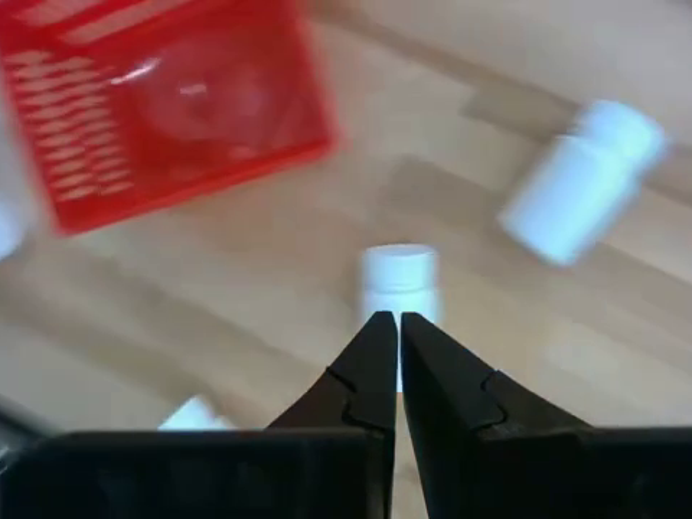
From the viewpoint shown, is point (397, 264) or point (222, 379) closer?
point (397, 264)

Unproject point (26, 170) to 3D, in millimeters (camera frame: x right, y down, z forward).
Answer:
(-199, -55, 298)

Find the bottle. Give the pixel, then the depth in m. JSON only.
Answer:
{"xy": [398, 289], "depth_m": 0.229}

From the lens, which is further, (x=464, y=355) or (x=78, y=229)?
(x=78, y=229)

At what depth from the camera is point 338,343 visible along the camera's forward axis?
0.914 feet

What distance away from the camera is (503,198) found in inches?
9.53

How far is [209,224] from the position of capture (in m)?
0.280

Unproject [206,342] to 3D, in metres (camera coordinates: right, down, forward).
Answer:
(-0.087, 0.052, 0.296)

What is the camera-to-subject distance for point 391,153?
250 mm

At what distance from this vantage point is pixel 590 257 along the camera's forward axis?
239 millimetres

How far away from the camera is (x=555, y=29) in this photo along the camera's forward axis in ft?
0.724

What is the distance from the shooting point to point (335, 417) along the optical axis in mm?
61

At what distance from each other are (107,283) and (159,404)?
86 millimetres

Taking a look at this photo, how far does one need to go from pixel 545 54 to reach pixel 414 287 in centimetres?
13.1

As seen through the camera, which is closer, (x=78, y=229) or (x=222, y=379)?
(x=78, y=229)

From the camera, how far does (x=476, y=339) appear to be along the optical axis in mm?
261

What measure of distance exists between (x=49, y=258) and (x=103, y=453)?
1.058 feet

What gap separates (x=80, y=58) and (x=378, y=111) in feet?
0.551
